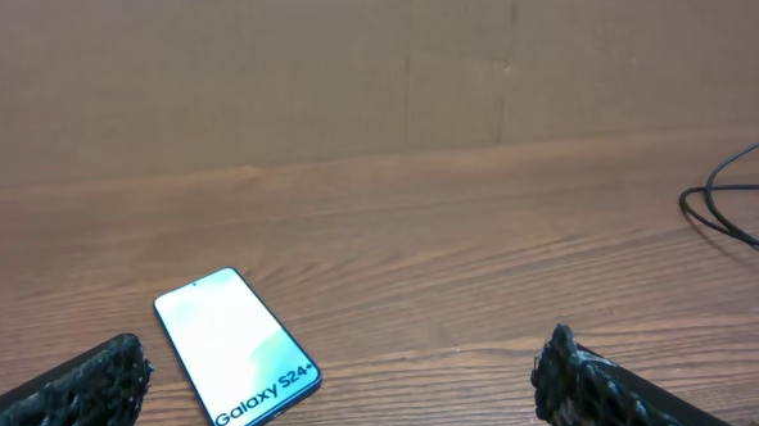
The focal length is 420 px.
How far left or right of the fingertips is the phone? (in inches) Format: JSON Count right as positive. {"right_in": -2.6}
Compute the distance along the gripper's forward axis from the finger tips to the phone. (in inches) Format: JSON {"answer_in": 5.5}
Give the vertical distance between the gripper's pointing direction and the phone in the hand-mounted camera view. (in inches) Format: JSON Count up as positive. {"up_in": -6.1}
